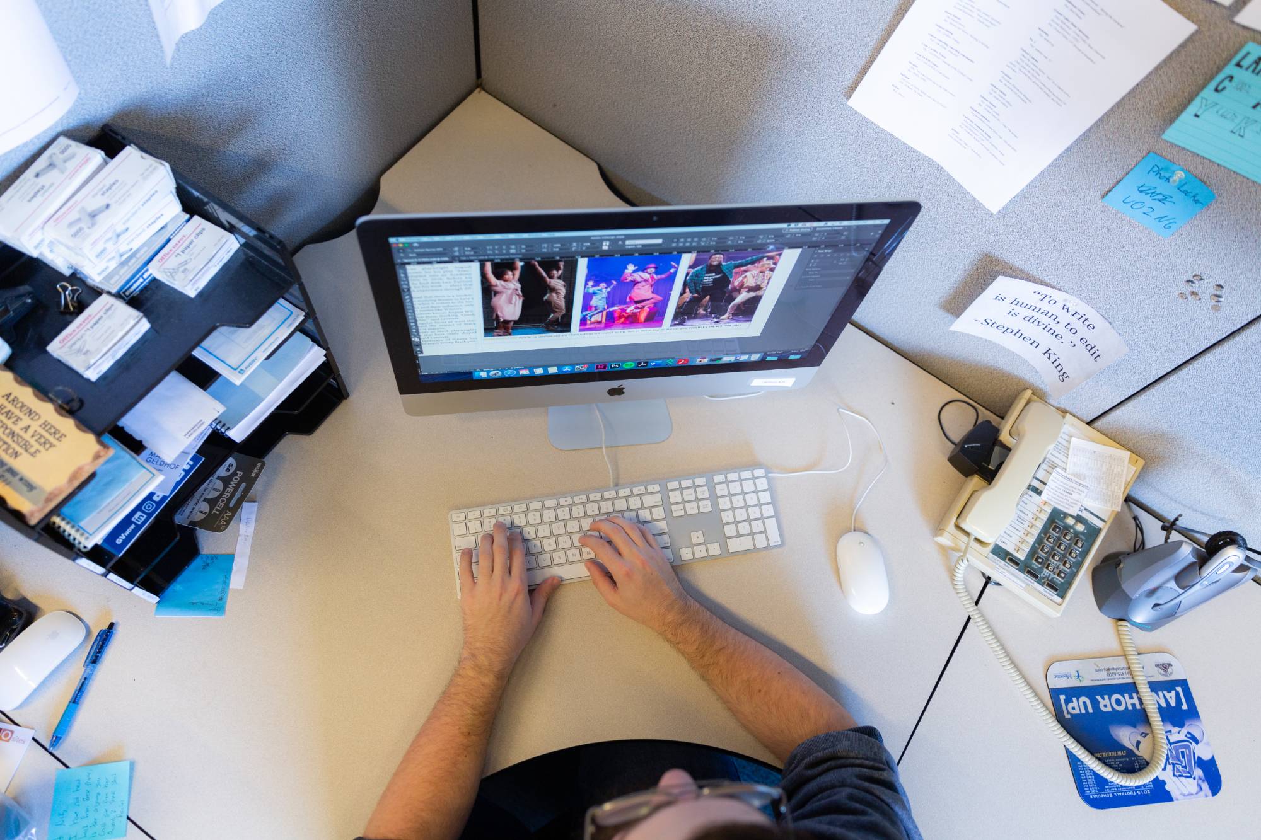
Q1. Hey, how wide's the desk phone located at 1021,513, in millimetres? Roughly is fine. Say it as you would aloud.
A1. one hundred eighty-eight millimetres

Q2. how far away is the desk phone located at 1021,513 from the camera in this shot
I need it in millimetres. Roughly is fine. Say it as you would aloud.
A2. one thousand forty-one millimetres

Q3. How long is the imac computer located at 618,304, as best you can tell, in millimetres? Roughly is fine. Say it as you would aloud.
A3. five hundred millimetres

